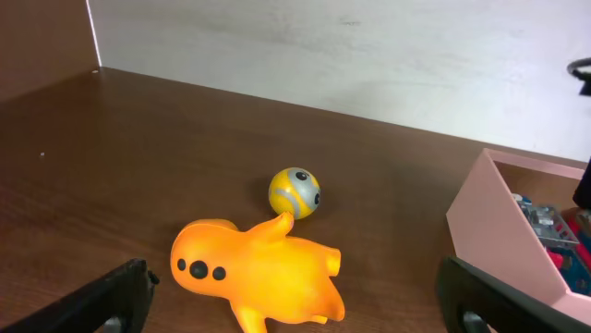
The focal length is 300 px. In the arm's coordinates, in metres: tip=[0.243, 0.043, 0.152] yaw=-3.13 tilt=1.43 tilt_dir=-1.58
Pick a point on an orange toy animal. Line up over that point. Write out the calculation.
Orange toy animal: at (259, 272)
Spot straight below the gripper: below the image
Offset right in the image: about -0.012 m
Offset up in the image: about 0.075 m
Image right, in the arm's axes = (cos(yaw), sin(yaw)) = (cos(-3.13), sin(-3.13)) = (-1.000, -0.012)
Image up, in the arm's axes = (-sin(yaw), cos(yaw)) = (0.012, -1.000)
Move = offset right * image right + offset up * image up = -0.012 * (-1.000, -0.012) + 0.075 * (0.012, -1.000) = (0.013, -0.075) m
Goal = tip + move = (0.243, 0.043) + (0.013, -0.075) = (0.256, -0.032) m
Length of the move = sqrt(0.013^2 + (-0.075)^2) = 0.076 m
Lined up before moving (within 0.02 m)? 0.076 >= 0.02, so no
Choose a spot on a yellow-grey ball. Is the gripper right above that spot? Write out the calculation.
Yellow-grey ball: at (295, 192)
Spot straight below the gripper: below the image
Offset right in the image: about 0.014 m
Offset up in the image: about 0.180 m
Image right, in the arm's axes = (cos(yaw), sin(yaw)) = (cos(-3.13), sin(-3.13)) = (-1.000, -0.012)
Image up, in the arm's axes = (-sin(yaw), cos(yaw)) = (0.012, -1.000)
Move = offset right * image right + offset up * image up = 0.014 * (-1.000, -0.012) + 0.180 * (0.012, -1.000) = (-0.012, -0.180) m
Goal = tip + move = (0.243, 0.043) + (-0.012, -0.180) = (0.231, -0.137) m
Length of the move = sqrt((-0.012)^2 + (-0.180)^2) = 0.180 m
Lined up (within 0.02 m)? 0.180 >= 0.02, so no
